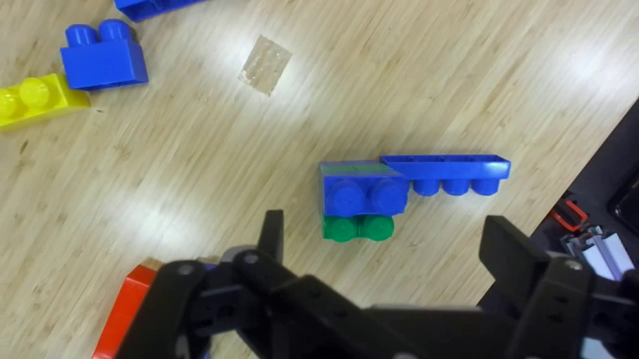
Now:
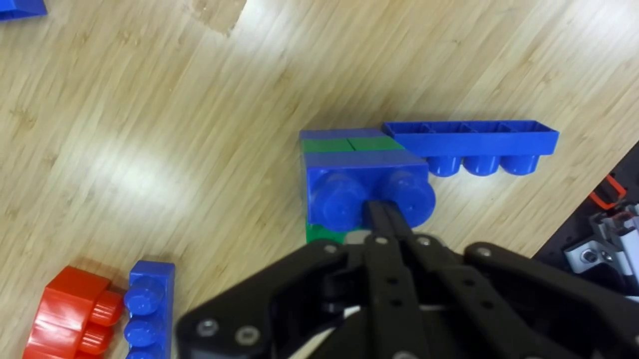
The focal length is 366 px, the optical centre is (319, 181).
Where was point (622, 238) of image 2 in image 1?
[584, 252]
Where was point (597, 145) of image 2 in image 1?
[548, 174]
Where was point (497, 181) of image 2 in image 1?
[472, 201]
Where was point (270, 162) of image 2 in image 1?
[295, 185]
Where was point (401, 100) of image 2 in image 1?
[392, 140]
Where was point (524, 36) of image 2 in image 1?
[481, 93]
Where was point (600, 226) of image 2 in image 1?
[568, 245]
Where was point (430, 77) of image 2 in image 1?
[413, 122]
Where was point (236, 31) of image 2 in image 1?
[275, 92]
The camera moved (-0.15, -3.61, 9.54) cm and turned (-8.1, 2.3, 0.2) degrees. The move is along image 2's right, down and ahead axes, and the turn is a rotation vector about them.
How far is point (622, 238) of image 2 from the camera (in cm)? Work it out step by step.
Same point in image 1: (584, 252)
Lens distortion: small
With the camera's turn undone = (584, 252) rotated by (8.1, -2.3, -0.2) degrees = (558, 197)
Disparity in x = 558 − 622 = -64 px
Pixels from centre = 558 − 319 = 239 px
Depth = (focal length × move right − pixels from centre × move ahead) ÷ disparity = (366 × (-0.15) − 239 × 9.54) ÷ (-64) = (-54.9 − 2280.06) ÷ (-64) = -2334.96 ÷ (-64) = 36.5 cm
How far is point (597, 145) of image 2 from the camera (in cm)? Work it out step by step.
Same point in image 1: (548, 174)
Lens distortion: small
With the camera's turn undone = (548, 174) rotated by (8.1, -2.3, -0.2) degrees = (531, 122)
Disparity in x = 531 − 597 = -66 px
Pixels from centre = 531 − 319 = 212 px
Depth = (focal length × move right − pixels from centre × move ahead) ÷ disparity = (366 × (-0.15) − 212 × 9.54) ÷ (-66) = (-54.9 − 2022.48) ÷ (-66) = -2077.38 ÷ (-66) = 31.5 cm
